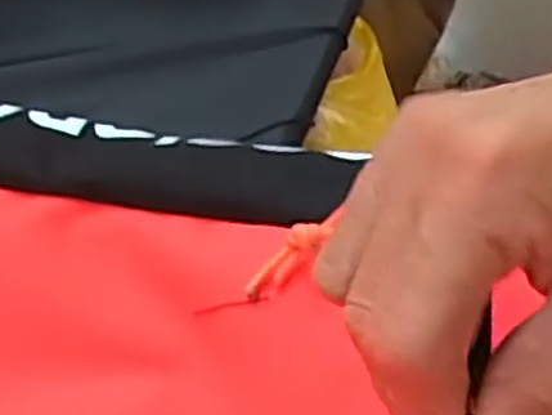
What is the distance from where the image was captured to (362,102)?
2.531 feet

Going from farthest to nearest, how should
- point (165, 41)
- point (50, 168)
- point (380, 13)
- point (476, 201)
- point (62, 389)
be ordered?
point (380, 13), point (165, 41), point (50, 168), point (62, 389), point (476, 201)

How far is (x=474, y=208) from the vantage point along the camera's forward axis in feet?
0.63

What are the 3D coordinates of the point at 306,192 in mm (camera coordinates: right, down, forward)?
(12, -6, 345)

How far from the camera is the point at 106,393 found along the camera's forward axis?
1.070 ft

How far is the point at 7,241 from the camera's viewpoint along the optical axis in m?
0.34

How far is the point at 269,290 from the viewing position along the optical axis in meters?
0.32

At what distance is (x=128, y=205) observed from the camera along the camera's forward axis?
357 millimetres

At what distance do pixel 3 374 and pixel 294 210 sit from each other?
122 mm

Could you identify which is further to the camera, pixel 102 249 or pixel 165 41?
pixel 165 41

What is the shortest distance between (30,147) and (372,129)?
1.506ft

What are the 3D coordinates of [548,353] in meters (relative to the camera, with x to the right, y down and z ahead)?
(0.062, 0.033, 0.211)

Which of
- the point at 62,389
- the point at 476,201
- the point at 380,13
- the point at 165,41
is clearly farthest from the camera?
the point at 380,13

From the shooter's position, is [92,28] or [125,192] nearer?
[125,192]

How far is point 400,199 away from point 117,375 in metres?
0.15

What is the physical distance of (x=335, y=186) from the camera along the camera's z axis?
1.117 feet

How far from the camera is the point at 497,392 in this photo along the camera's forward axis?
0.692 ft

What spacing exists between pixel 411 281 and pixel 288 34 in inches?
12.91

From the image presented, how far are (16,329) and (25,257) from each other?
0.091 feet

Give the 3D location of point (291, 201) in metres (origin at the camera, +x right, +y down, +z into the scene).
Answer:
(0.006, -0.002, 0.346)

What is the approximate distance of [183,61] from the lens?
48.8 centimetres

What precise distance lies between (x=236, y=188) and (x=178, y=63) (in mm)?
155
